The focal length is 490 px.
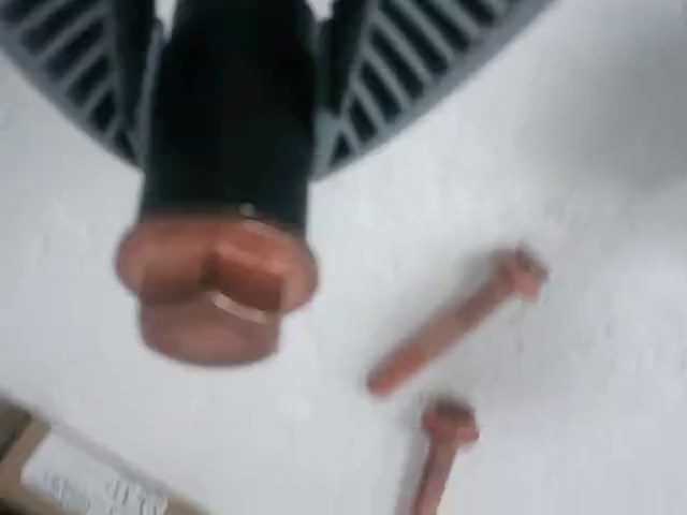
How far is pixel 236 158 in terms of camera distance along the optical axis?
95mm

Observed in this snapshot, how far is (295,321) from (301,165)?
0.22m

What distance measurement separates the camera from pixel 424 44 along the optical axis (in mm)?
92

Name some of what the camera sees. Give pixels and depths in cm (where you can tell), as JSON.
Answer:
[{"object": "bolt", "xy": [215, 284]}, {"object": "black sleeve", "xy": [225, 86], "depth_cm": 10.3}]

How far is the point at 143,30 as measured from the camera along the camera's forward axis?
0.338ft

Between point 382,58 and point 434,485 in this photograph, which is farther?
point 434,485

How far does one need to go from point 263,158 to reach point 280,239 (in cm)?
1.7

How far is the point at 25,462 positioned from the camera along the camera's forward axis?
285 millimetres

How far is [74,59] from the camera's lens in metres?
0.10

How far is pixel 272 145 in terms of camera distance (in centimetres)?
10.0

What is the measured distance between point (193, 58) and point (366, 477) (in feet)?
0.77

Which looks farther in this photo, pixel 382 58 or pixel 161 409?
pixel 161 409

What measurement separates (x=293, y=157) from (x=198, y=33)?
0.04 m

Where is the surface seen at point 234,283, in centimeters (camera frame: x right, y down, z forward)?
(-2.0, 0.7, 9.5)

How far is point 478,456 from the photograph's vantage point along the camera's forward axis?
10.52 inches

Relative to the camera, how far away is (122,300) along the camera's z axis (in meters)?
0.33

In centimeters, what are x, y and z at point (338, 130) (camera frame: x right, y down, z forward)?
(0.0, -2.7, 11.1)
